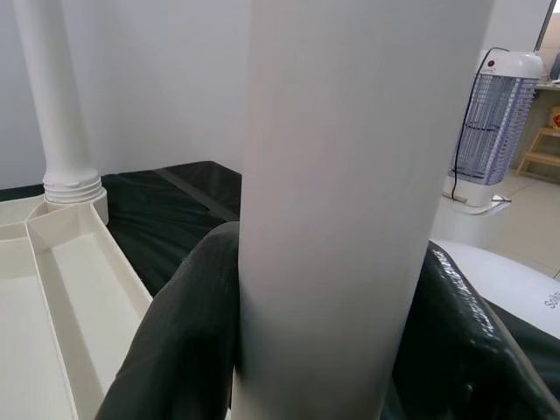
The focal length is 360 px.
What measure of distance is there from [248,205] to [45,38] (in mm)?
417

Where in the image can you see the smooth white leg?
(351,176)

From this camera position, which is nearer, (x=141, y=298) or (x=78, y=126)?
(x=141, y=298)

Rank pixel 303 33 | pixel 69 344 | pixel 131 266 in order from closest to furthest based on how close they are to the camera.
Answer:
pixel 303 33 → pixel 69 344 → pixel 131 266

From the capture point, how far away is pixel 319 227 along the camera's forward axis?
5.5 cm

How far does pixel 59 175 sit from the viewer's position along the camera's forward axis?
1.377 ft

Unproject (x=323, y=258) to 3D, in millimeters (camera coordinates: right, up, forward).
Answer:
(7, -8, 56)

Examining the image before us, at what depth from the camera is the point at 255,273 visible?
6.1 centimetres

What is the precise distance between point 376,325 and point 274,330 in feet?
0.058

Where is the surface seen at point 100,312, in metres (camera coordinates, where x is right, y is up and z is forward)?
(-0.140, -0.083, 0.274)

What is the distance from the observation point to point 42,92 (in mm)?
379

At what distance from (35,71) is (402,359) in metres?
0.446

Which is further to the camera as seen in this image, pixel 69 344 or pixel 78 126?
pixel 78 126

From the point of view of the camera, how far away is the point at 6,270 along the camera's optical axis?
31.0 cm

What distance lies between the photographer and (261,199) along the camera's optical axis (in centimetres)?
5.7

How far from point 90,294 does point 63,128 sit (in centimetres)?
21.6

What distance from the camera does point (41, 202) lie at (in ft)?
1.436

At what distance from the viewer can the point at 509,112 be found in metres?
0.731
